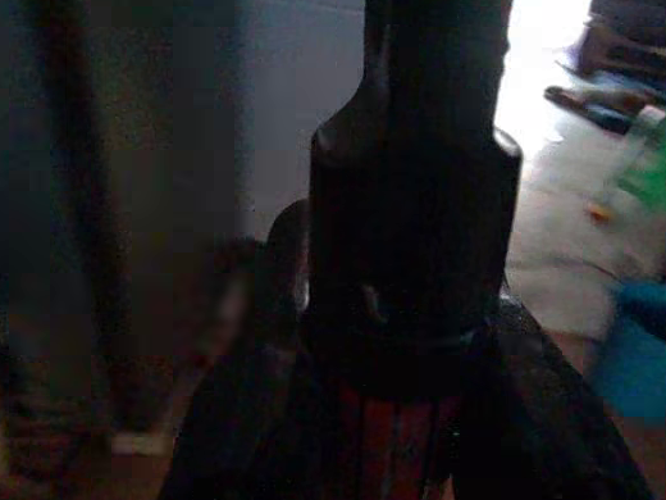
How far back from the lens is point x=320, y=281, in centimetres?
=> It's roughly 6.4 centimetres from the lens.
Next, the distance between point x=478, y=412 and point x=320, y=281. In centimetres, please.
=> About 2.6 centimetres, straight-line.
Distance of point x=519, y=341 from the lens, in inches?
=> Somewhere near 2.6 inches.
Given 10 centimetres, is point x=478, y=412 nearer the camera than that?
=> Yes.
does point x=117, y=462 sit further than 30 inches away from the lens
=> Yes.
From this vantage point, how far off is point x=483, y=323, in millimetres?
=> It's about 64 millimetres away.
